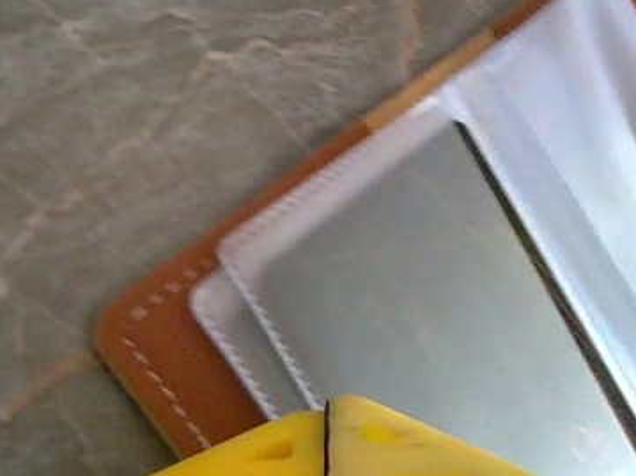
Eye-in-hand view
Operator: Depth-wise, pixel (542, 108) or pixel (149, 172): which comes first?
Robot: Looks like pixel (149, 172).
Operator: i need the depth for pixel (323, 73)
Robot: Pixel (323, 73) sits about 125 mm away.
Operator: Could you check if pixel (236, 140) is closer to the camera than 200 mm? Write 1 for yes and 0 for no.
Robot: 1
